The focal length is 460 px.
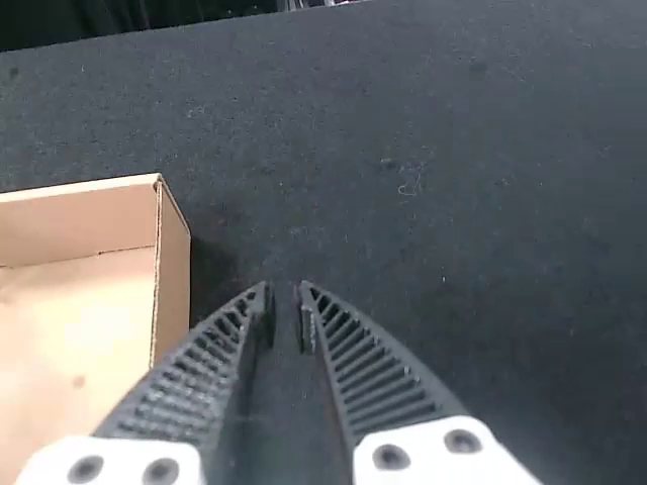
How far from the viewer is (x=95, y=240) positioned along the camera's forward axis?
24.2 cm

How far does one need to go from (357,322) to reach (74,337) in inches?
6.95

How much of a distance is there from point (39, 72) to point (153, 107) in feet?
0.386

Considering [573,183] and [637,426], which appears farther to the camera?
[573,183]

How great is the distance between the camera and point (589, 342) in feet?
0.683

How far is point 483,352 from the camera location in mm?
209

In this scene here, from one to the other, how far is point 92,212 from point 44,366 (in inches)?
3.04

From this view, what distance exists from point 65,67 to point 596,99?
15.19 inches

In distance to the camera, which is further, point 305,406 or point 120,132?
point 120,132

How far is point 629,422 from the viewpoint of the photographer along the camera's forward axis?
7.42 inches

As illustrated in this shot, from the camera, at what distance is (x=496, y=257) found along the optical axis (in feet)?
0.773

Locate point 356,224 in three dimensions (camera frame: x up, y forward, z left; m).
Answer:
(0.007, 0.254, -0.022)

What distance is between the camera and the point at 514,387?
200 millimetres

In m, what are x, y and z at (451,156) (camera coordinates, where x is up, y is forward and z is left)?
(0.049, 0.275, -0.081)

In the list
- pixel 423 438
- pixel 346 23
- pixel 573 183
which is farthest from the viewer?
pixel 346 23

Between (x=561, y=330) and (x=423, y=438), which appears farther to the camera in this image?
(x=561, y=330)

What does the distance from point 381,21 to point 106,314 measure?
0.934 feet

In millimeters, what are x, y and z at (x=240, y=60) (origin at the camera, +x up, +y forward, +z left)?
(134, 345, 58)

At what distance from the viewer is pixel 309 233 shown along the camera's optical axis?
0.829ft

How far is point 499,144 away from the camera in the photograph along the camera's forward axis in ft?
0.909

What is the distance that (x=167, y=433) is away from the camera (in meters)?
0.081

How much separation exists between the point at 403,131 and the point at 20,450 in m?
0.260

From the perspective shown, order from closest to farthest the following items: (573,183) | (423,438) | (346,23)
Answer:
(423,438)
(573,183)
(346,23)
